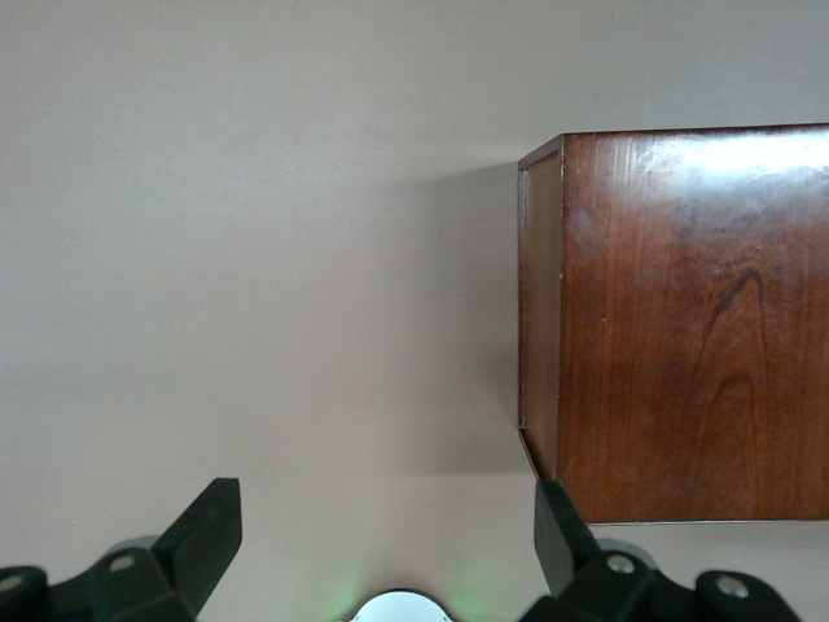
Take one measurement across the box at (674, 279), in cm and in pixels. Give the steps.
True size ≈ 33.6 cm
Opposite edges: (674, 131), (674, 520)
Size in pixels = 520 - 131 = 389 px
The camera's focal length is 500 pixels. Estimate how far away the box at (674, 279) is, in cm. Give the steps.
Distance = focal length * true size / size in pixels = 500 * 33.6 / 389 = 43.2 cm
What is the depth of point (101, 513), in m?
0.708
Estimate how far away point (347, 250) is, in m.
0.627
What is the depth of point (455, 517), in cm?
69.4
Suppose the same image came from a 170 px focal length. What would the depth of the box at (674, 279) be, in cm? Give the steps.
Distance = focal length * true size / size in pixels = 170 * 33.6 / 389 = 14.7 cm
